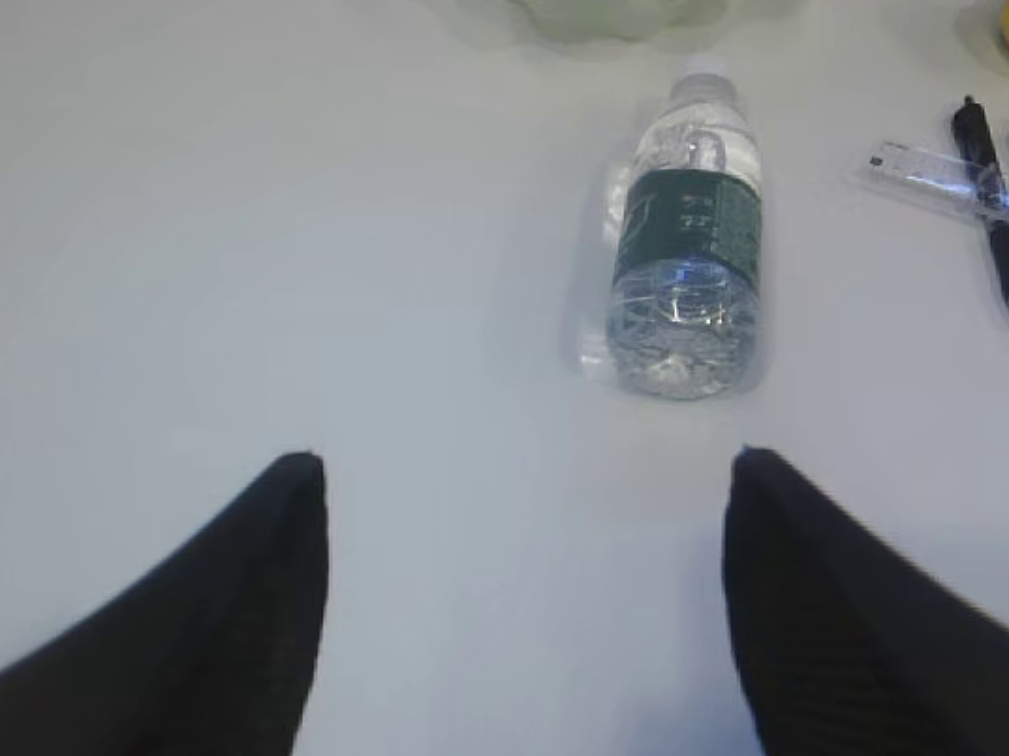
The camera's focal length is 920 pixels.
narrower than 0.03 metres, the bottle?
no
